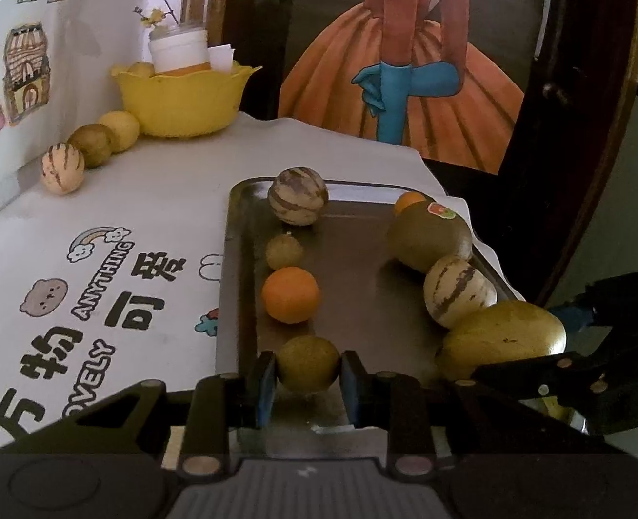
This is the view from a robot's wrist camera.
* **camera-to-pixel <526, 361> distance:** 134 mm.
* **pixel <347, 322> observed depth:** 222 mm.
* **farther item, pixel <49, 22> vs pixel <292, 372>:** Pixel <49, 22>.
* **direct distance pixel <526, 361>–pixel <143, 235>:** 271 mm.
